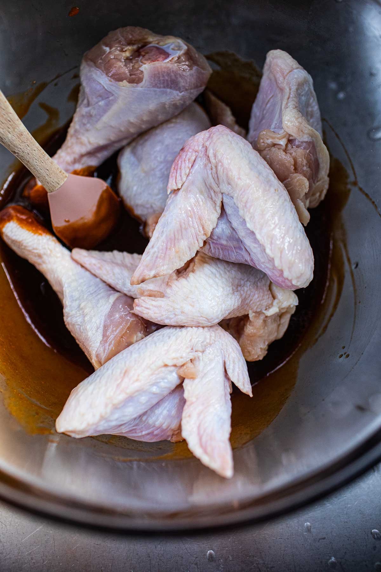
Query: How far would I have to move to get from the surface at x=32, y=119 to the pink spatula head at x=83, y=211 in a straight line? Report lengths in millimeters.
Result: Around 78 mm, point to point.
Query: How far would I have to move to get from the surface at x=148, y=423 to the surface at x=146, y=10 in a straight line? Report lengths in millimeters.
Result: Around 254 mm, point to point.
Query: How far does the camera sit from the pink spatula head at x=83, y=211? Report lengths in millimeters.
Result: Looks like 328 mm.
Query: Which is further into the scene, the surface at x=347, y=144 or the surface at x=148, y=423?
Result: The farther one is the surface at x=347, y=144.
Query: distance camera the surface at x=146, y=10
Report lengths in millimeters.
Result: It's 338 mm away.
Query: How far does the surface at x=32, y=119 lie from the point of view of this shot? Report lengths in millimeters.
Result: It's about 350 mm away.
